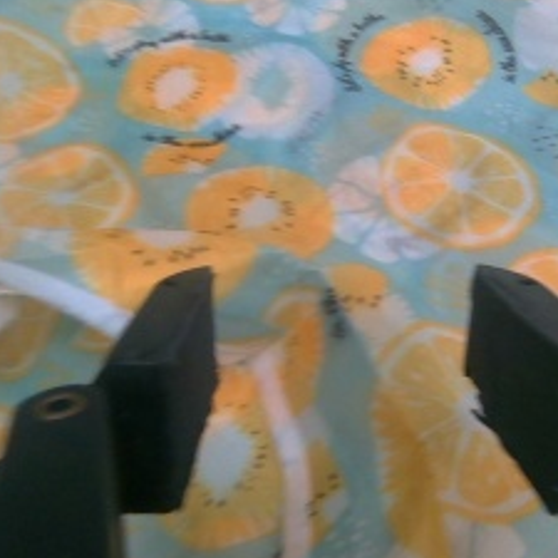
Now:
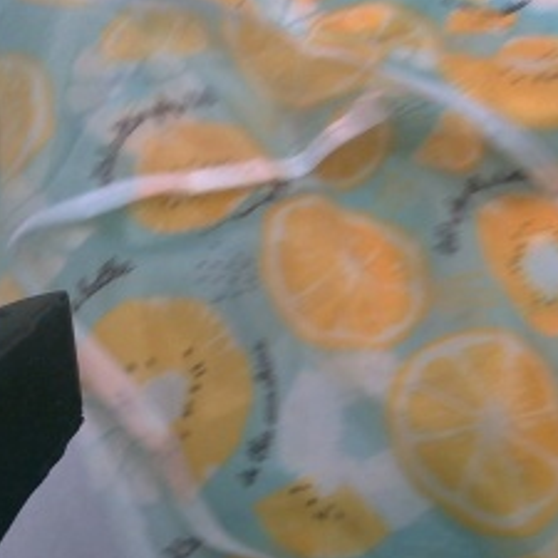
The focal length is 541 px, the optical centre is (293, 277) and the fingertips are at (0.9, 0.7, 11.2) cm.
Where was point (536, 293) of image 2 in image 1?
[206, 494]
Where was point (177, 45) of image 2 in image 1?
out of view
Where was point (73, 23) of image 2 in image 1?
out of view
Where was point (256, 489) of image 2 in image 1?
out of view
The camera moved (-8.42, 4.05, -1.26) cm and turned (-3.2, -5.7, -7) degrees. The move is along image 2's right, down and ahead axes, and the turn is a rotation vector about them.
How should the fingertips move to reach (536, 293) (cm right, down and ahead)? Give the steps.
Match in image 1: (206, 494)
Lens distortion: small
Corrected for the turn = (206, 494) rotated by (3.2, 5.7, 7) degrees = (239, 449)
Shift in x = 239 − 536 = -297 px
Pixels from centre = 239 − 293 = -54 px
Depth = (focal length × move right − pixels from centre × move ahead) / shift = (541 × (-8.42) − (-54) × (-1.26)) / (-297) = (-4555.22 − 68.04) / (-297) = -4623.26 / (-297) = 15.6 cm
Right of the camera = (x − centre x) × depth / focal length = (536 − 293) × 15.6 / 541 = 7.0 cm
Down from the camera = (y − centre y) × depth / focal length = (293 − 277) × 15.6 / 541 = 0.5 cm
Offset = (right, down, depth) − fingertips = (7.0, 0.5, 15.6) − (0.9, 0.7, 11.2) = (6.1, -0.2, 4.4) cm
Between the fingers? no
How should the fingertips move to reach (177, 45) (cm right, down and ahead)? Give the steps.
Match in image 1: out of view, so can't triangulate
Depth by eye ≈ 18.0 cm
Right of the camera = (x − centre x) × depth / focal length = (177 − 293) × 18.0 / 541 = -3.9 cm
Down from the camera = (y − centre y) × depth / focal length = (45 − 277) × 18.0 / 541 = -7.7 cm
Offset = (right, down, depth) − fingertips = (-3.9, -7.7, 18.0) − (0.9, 0.7, 11.2) = (-4.8, -8.4, 6.8) cm
Between the fingers? no
